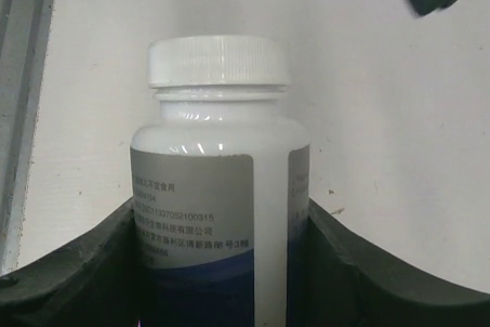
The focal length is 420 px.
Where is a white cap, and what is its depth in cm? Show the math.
Location: (222, 59)
Endpoints: (149, 62), (286, 59)
Span in the image = sqrt((286 - 149)^2 + (62 - 59)^2) = 137 px
Physical span ≈ 3.5 cm
Distance = focal length * physical span / span in the image = 420 * 3.5 / 137 = 10.7 cm
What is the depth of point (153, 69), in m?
0.108
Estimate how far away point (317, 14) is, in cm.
39.6
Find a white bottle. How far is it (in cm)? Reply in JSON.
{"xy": [220, 169], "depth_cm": 9.8}
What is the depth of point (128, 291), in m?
0.114
